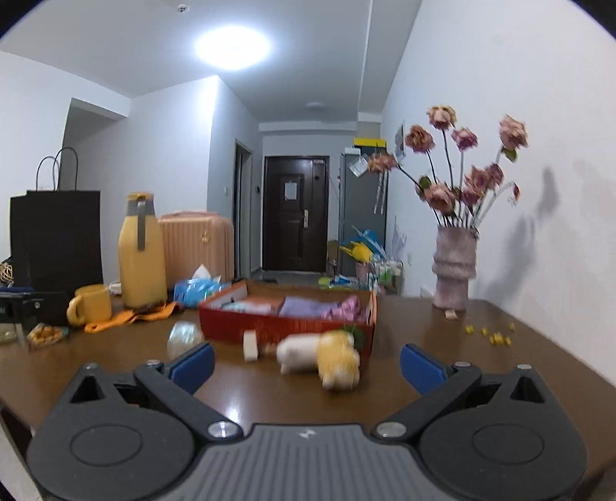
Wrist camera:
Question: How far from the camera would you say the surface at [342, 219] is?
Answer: The camera is 3.304 m from the surface at [342, 219].

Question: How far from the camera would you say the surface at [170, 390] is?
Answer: The camera is 0.069 m from the surface at [170, 390].

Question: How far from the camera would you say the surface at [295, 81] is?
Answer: The camera is 2.951 m from the surface at [295, 81].

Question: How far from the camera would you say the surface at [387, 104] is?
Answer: The camera is 2.906 m from the surface at [387, 104].

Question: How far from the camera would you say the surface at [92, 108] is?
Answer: The camera is 2.232 m from the surface at [92, 108].

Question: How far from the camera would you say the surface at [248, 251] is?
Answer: The camera is 4.538 m from the surface at [248, 251].

